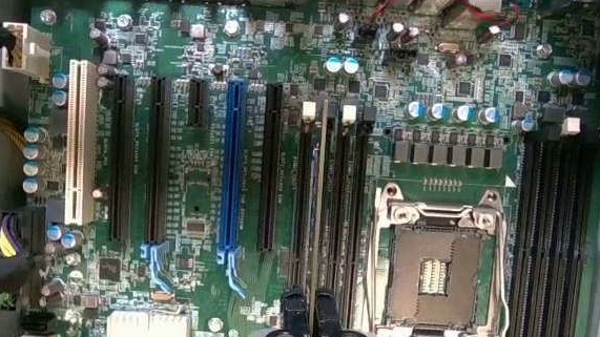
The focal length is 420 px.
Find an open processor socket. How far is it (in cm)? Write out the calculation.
Pixel: (438, 268)
Edges: (368, 265), (504, 274)
Size in pixels = √((504 − 368)² + (274 − 265)²) = 136 px
True size ≈ 7.7 cm
Distance = focal length × true size ÷ size in pixels = 420 × 7.7 ÷ 136 = 23.8 cm
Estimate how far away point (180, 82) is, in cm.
22.9
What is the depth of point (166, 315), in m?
0.233
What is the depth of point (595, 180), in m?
0.232
